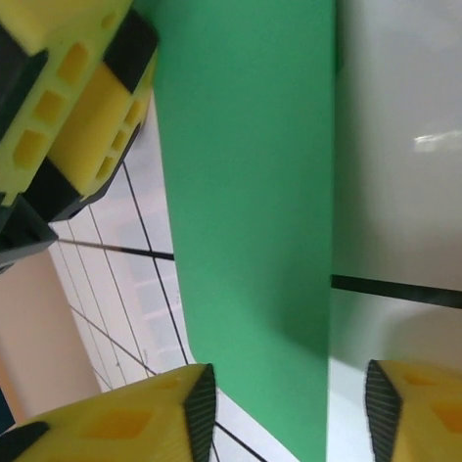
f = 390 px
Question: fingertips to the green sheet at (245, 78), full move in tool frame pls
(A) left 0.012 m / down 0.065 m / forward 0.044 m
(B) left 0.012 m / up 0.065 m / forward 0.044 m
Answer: B

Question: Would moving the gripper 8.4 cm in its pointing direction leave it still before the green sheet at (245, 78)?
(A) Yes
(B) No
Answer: B

